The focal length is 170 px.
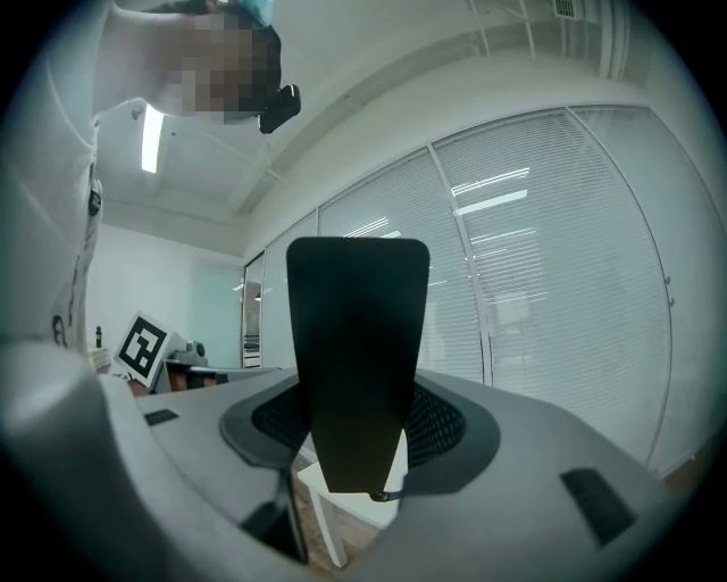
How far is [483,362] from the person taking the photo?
64.3cm

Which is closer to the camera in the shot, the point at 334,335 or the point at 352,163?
the point at 334,335

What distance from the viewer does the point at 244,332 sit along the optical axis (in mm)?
2345

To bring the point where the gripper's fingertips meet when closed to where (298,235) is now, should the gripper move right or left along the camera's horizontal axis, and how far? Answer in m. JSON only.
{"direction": "left", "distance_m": 0.656}

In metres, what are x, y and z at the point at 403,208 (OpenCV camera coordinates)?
(0.247, -0.493, 1.004)

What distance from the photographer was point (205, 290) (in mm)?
2038

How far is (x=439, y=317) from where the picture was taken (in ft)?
2.658

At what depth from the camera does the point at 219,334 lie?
209.4 cm

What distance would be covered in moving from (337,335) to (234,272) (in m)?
3.181

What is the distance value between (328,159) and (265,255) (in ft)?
4.514

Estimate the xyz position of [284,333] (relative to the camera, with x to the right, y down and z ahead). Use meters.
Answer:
(-0.751, 0.437, 1.503)

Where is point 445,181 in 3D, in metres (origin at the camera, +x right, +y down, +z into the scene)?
(0.464, -0.604, 0.832)

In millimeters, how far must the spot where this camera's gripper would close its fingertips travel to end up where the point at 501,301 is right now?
814

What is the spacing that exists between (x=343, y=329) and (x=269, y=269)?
84.10 inches

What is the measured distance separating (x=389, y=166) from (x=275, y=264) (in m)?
1.515

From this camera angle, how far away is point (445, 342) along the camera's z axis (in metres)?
0.772

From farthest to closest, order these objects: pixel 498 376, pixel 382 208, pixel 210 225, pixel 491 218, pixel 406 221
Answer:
pixel 210 225 > pixel 382 208 > pixel 406 221 > pixel 491 218 > pixel 498 376

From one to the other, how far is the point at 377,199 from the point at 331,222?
446 mm

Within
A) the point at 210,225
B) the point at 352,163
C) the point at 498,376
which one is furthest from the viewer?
the point at 210,225

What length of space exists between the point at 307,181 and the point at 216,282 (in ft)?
6.765

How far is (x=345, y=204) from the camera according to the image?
1306 millimetres

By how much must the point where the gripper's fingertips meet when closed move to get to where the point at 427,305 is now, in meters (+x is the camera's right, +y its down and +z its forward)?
(0.334, 0.040, 0.747)

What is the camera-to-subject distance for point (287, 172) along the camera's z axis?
2071 mm

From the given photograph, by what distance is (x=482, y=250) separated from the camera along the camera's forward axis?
0.715 meters

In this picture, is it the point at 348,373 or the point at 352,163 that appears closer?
the point at 348,373

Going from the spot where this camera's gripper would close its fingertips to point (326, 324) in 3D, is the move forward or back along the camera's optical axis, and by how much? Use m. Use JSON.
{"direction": "back", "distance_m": 0.039}

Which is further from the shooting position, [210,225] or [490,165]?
[210,225]
